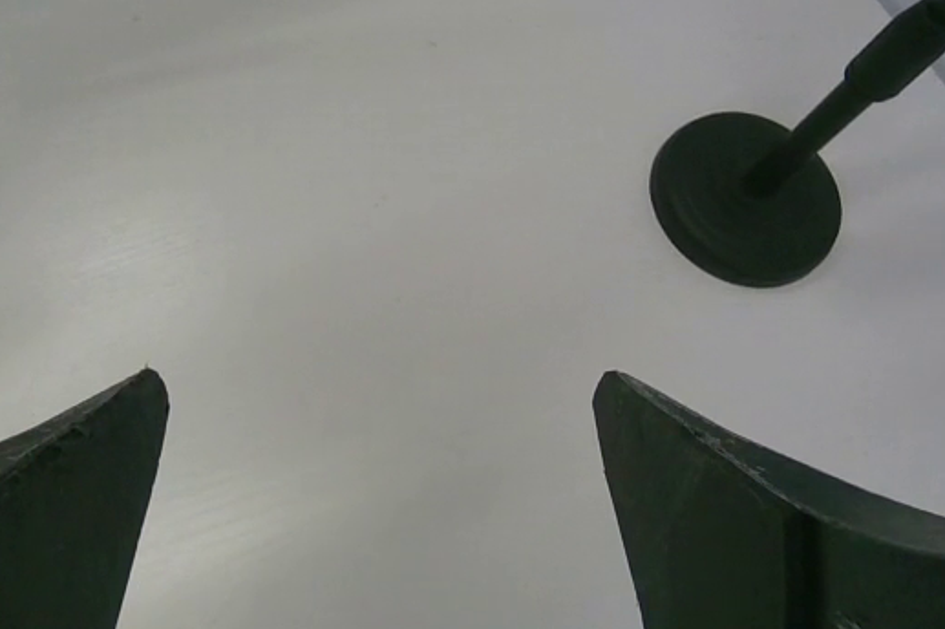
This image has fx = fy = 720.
- Left or right of the gripper: the black microphone?
= right
- Determine the axial distance between the fingertips and the black microphone. (in m)
= 0.221
